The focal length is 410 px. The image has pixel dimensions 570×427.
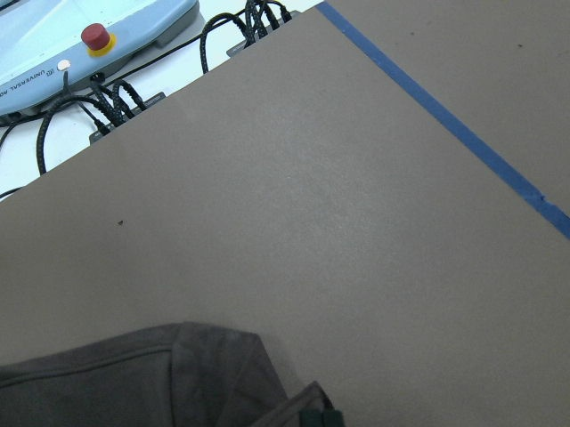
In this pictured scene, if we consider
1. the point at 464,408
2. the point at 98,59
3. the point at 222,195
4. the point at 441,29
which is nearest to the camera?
the point at 464,408

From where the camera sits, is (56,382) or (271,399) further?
(56,382)

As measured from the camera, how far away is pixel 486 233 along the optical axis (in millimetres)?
232

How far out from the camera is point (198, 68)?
1.522ft

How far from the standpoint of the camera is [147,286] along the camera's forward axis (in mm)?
258

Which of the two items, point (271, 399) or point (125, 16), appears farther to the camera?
point (125, 16)

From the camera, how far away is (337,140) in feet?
0.916

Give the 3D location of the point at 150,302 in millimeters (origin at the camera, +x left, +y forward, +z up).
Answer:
(84, 253, -55)

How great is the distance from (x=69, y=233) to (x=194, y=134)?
0.369ft

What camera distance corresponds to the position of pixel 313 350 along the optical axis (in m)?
0.222

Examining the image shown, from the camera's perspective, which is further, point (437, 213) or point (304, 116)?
point (304, 116)

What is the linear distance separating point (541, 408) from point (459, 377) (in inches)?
1.45

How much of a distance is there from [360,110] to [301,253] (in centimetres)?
11.1

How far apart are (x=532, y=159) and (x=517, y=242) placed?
55 millimetres

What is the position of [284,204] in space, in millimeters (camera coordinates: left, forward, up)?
(1, 266, 5)

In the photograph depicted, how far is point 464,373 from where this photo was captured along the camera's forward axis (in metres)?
0.203

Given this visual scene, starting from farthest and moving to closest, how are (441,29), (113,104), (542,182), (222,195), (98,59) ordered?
(98,59), (113,104), (441,29), (222,195), (542,182)

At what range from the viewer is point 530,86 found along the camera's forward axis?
26.8 centimetres

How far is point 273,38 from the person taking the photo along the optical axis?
1.101 feet

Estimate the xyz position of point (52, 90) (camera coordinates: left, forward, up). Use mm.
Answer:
(271, 476, 141)

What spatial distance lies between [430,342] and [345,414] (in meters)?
0.057

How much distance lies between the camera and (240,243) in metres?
0.259

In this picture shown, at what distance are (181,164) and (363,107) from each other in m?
0.136
